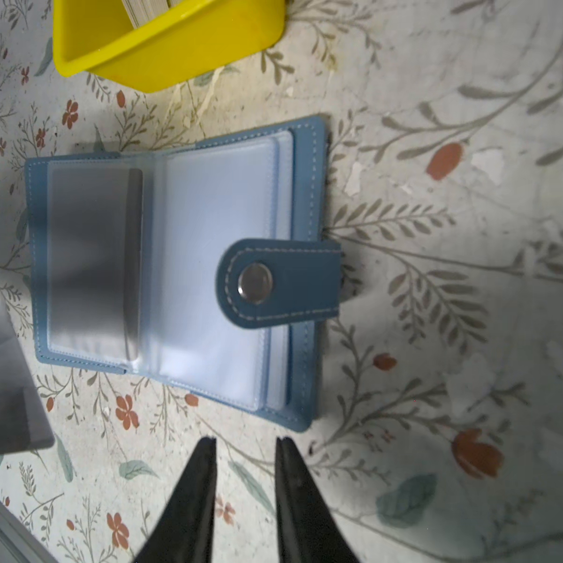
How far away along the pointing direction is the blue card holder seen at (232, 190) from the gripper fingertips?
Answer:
6.1cm more.
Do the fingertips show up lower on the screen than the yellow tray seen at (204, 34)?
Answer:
Yes.
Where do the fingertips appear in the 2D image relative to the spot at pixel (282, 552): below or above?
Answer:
In the 2D image, the fingertips are above the spot at pixel (282, 552).
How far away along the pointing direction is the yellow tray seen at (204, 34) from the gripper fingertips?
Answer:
6.9cm more.
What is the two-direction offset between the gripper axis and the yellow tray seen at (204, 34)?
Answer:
It's 1.6cm left and 10.9cm up.
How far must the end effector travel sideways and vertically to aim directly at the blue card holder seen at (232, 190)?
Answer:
Move the gripper 0.7cm left and 6.1cm up.
